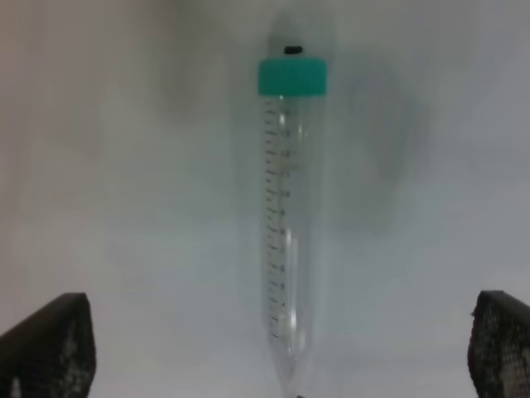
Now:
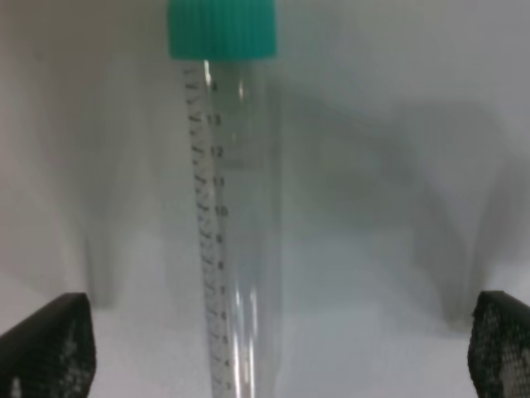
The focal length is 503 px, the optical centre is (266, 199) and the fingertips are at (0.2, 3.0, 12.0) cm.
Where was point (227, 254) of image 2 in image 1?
[287, 225]
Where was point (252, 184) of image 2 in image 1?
[308, 176]
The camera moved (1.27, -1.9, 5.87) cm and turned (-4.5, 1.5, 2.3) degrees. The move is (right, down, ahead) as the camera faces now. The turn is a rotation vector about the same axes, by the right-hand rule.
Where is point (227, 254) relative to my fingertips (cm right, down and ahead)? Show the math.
Same point in image 1: (287, 225)
Lens distortion: small
Corrected for the turn = (287, 225) rotated by (4.5, -1.5, -2.3) degrees = (274, 185)
Disparity in y = 185 − 254 = -69 px
Pixels from centre = 185 − 199 = -14 px
Depth = (focal length × move down − pixels from centre × move ahead) ÷ disparity = (503 × (-1.9) − (-14) × 5.87) ÷ (-69) = (-955.7 − (-82.18)) ÷ (-69) = -873.52 ÷ (-69) = 12.7 cm
Right of the camera = (x − centre x) × depth ÷ focal length = (227 − 266) × 12.7 ÷ 503 = -1.0 cm
Down from the camera = (y − centre y) × depth ÷ focal length = (254 − 199) × 12.7 ÷ 503 = 1.4 cm
Offset = (right, down, depth) − fingertips = (-1.0, 1.4, 12.7) − (0.2, 3.0, 12.0) = (-1.2, -1.6, 0.7) cm
Between the fingers? maybe
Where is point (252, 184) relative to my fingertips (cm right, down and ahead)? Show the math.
Same point in image 1: (308, 176)
Lens distortion: small
Corrected for the turn = (308, 176) rotated by (4.5, -1.5, -2.3) degrees = (293, 135)
Disparity in y = 135 − 184 = -49 px
Pixels from centre = 135 − 199 = -64 px
Depth = (focal length × move down − pixels from centre × move ahead) ÷ disparity = (503 × (-1.9) − (-64) × 5.87) ÷ (-49) = (-955.7 − (-375.68)) ÷ (-49) = -580.02 ÷ (-49) = 11.8 cm
Right of the camera = (x − centre x) × depth ÷ focal length = (252 − 266) × 11.8 ÷ 503 = -0.3 cm
Down from the camera = (y − centre y) × depth ÷ focal length = (184 − 199) × 11.8 ÷ 503 = -0.4 cm
Offset = (right, down, depth) − fingertips = (-0.3, -0.4, 11.8) − (0.2, 3.0, 12.0) = (-0.5, -3.4, -0.2) cm
Between the fingers? no
